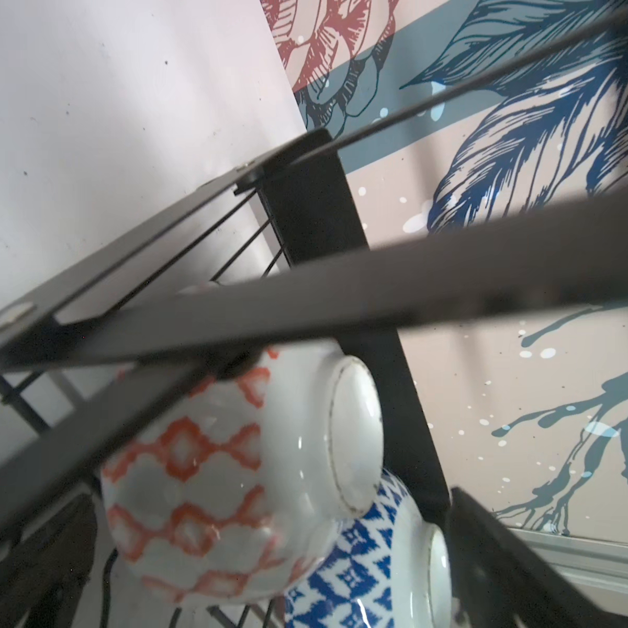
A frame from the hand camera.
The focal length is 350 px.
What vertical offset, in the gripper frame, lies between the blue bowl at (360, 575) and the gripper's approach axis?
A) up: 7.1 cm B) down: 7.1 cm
B
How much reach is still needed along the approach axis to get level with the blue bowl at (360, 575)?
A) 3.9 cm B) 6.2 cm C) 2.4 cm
C
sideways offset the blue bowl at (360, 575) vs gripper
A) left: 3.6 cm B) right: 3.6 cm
B
